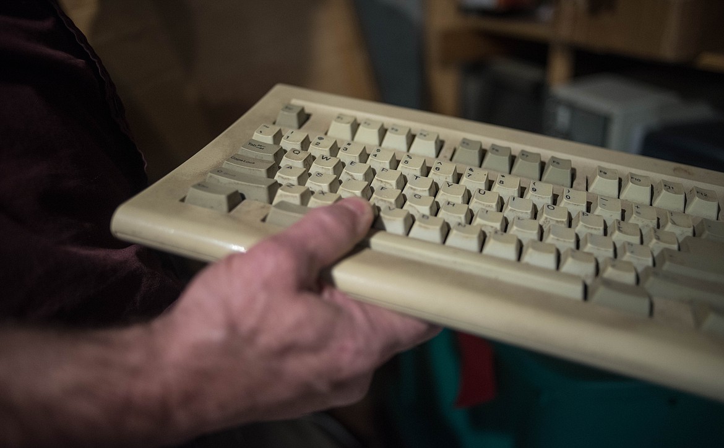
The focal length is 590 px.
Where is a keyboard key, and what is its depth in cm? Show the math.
Pixel: (245, 184)
Edges: (206, 174), (276, 192)
Size in pixels = √((276 − 206)² + (192 − 174)²) = 72 px
Physical size ≈ 3.7 cm
Distance = focal length × physical size / size in pixels = 590 × 3.7 / 72 = 30.3 cm
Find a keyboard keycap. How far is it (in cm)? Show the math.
Pixel: (213, 197)
Edges: (186, 193), (241, 200)
Size in pixels = √((241 − 186)² + (200 − 193)²) = 55 px
Physical size ≈ 2.8 cm
Distance = focal length × physical size / size in pixels = 590 × 2.8 / 55 = 30.0 cm
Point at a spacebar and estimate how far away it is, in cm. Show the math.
Pixel: (453, 258)
Edges: (271, 213), (583, 291)
Size in pixels = √((583 − 271)² + (291 − 213)²) = 322 px
Physical size ≈ 15.2 cm
Distance = focal length × physical size / size in pixels = 590 × 15.2 / 322 = 27.9 cm
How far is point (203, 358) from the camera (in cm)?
26.3
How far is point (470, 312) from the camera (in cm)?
26.3
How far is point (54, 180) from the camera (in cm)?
29.0
